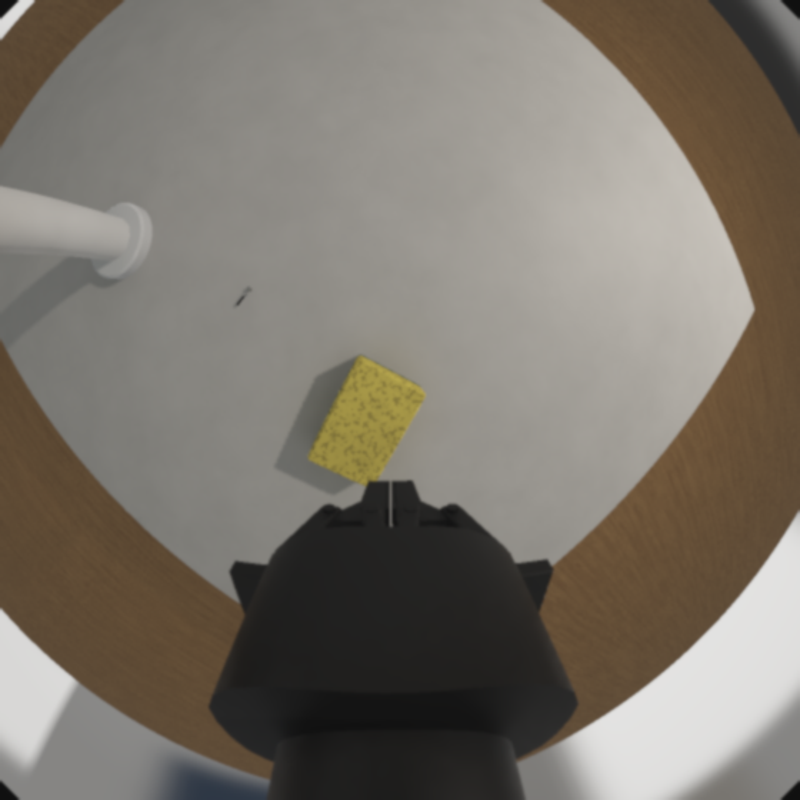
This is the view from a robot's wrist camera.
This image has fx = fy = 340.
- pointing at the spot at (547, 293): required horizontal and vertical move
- right: 0.174 m / up: 0.107 m
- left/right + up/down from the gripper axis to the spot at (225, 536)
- left: 0.216 m / down: 0.187 m
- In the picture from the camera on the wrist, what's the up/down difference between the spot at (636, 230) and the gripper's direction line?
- up: 0.208 m
